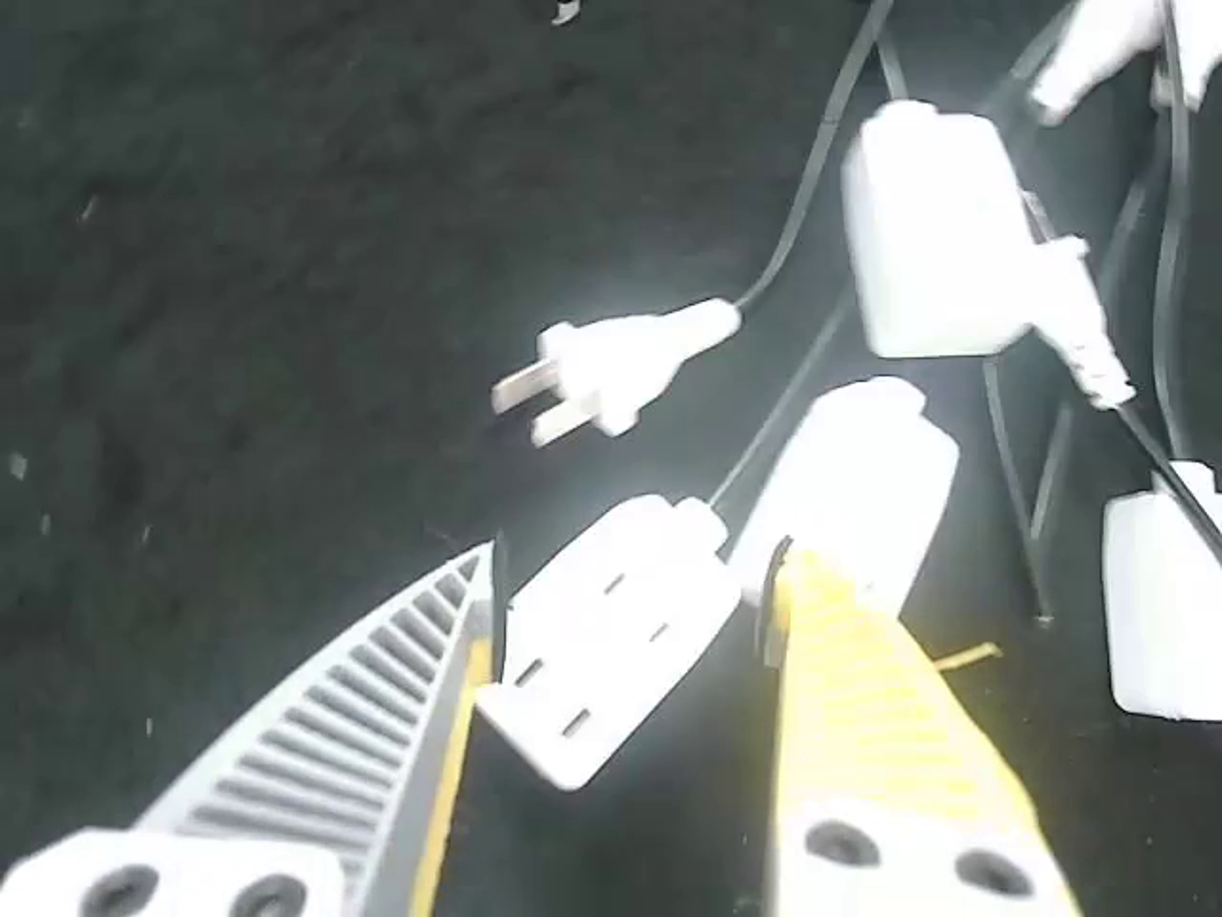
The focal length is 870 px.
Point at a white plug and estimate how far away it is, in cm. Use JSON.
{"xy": [608, 367], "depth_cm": 15.4}
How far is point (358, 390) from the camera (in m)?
0.157
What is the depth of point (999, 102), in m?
0.198
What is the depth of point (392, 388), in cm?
15.9
